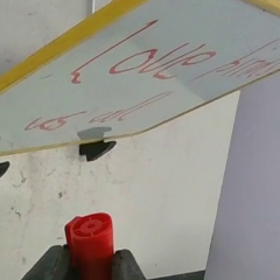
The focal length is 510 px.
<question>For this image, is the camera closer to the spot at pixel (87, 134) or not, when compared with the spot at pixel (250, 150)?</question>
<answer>Yes</answer>
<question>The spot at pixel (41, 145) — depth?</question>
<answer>38.3 cm</answer>
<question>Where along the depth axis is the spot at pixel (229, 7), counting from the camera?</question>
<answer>22.8 cm</answer>
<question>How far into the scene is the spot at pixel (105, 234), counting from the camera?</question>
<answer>12.9 cm</answer>
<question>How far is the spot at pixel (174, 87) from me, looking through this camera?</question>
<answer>35.6 cm</answer>
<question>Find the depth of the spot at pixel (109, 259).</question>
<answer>13.1 cm</answer>
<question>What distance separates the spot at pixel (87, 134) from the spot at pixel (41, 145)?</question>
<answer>4.4 cm</answer>
